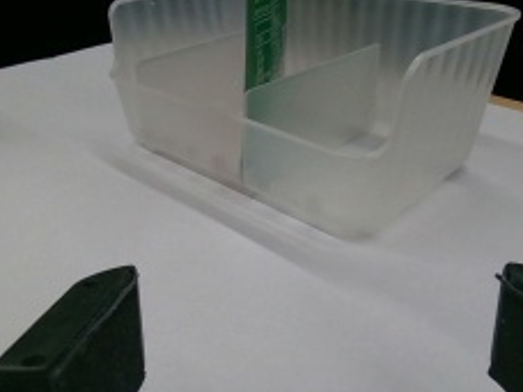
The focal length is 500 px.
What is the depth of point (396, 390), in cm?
18.9
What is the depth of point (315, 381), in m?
0.193
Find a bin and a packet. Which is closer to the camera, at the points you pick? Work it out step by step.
Bin: at (386, 157), depth ≈ 22.6 cm
Packet: at (265, 30), depth ≈ 26.9 cm
Comparison: 22.6 < 26.9
Answer: bin
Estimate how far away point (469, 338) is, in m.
0.209
